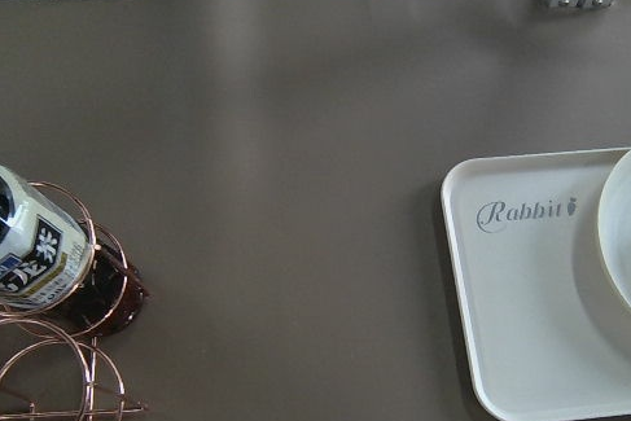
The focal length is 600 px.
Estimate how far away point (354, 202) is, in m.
0.503
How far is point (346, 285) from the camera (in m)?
0.481
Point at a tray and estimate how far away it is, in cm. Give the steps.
Location: (556, 350)
Endpoints: (589, 152), (617, 414)
Span in the image = √((617 − 589)² + (414 − 152)²) = 263 px
Actual span ≈ 22.3 cm
Depth = focal length × actual span / span in the image = 600 × 22.3 / 263 = 50.9 cm
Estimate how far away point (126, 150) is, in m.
0.509
